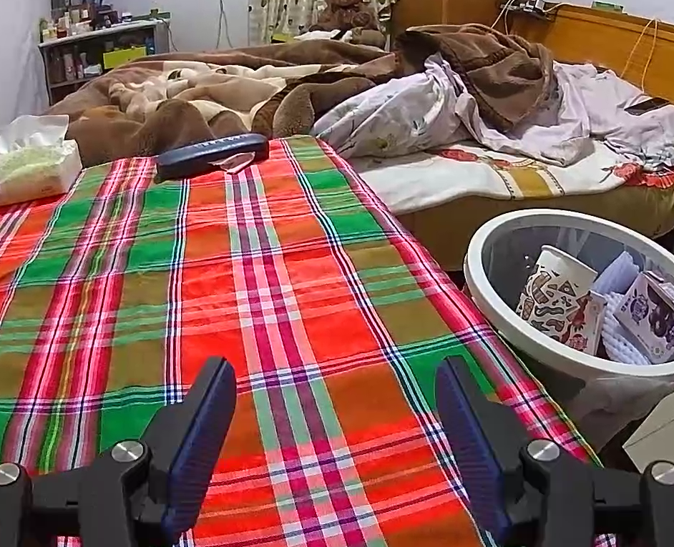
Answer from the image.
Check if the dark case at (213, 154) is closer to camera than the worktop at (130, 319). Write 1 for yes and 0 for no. 0
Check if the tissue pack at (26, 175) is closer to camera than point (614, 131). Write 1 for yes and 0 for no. 1
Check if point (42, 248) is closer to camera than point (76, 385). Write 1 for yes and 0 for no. 0
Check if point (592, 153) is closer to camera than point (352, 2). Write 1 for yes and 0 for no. 1
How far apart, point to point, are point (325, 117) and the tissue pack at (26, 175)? 52.7 centimeters.
